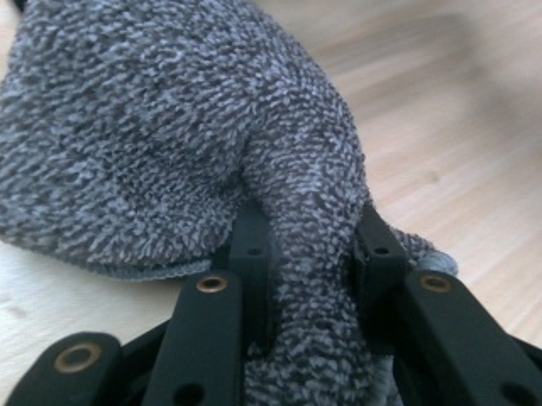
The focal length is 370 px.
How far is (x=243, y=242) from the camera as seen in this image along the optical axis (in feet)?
0.26

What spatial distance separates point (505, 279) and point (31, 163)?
167mm

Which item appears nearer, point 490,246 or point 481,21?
point 490,246

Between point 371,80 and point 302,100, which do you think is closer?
point 302,100

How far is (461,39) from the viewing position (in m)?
0.18

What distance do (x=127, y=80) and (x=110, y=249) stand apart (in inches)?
1.42

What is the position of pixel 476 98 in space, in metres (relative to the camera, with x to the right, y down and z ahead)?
(0.097, -0.049, 0.173)

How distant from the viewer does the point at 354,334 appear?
7.6 cm

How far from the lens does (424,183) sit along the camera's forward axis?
149 mm

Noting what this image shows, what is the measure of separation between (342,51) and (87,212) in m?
0.12

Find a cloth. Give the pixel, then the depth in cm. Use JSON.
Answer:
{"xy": [163, 144], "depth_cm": 8.2}

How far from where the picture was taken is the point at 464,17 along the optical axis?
0.19 metres

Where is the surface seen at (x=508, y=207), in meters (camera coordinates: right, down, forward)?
(0.104, 0.002, 0.160)

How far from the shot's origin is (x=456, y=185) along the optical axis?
0.507 feet

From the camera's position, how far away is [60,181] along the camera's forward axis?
75 millimetres

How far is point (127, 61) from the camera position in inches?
3.01

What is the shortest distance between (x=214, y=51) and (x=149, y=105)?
0.02m
